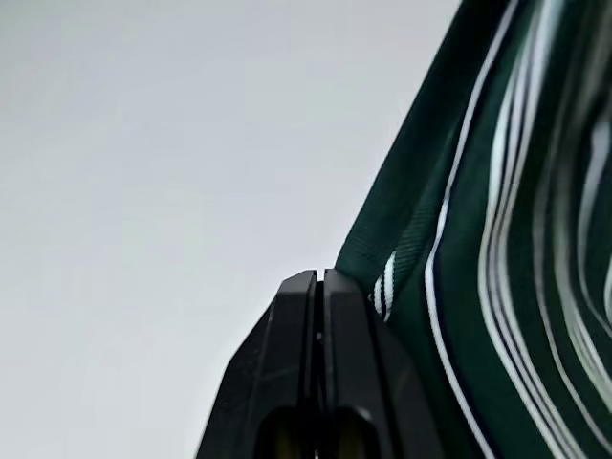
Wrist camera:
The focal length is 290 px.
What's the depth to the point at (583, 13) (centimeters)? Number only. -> 11.6
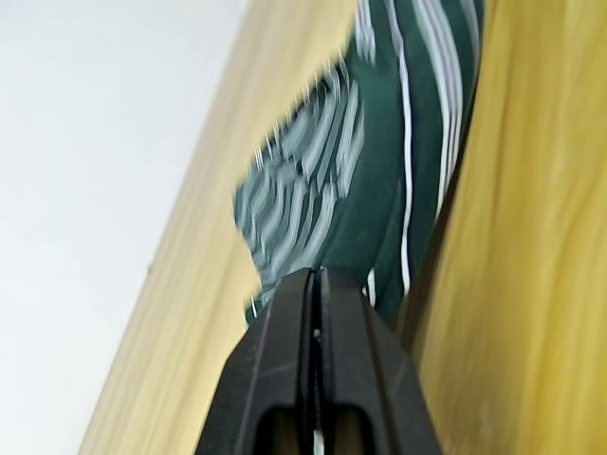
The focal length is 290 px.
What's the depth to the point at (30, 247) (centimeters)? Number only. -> 58.8
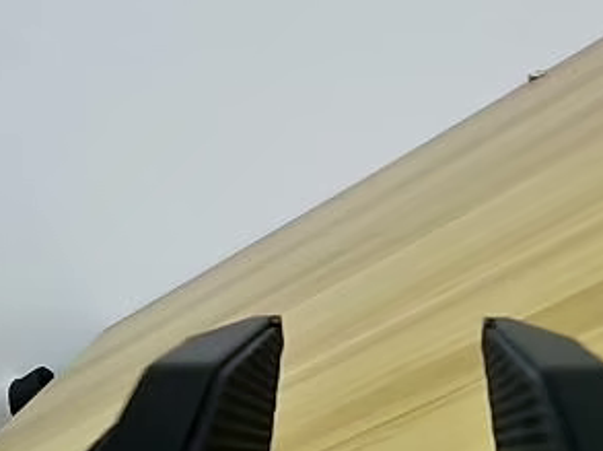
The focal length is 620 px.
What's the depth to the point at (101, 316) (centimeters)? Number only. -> 84.8
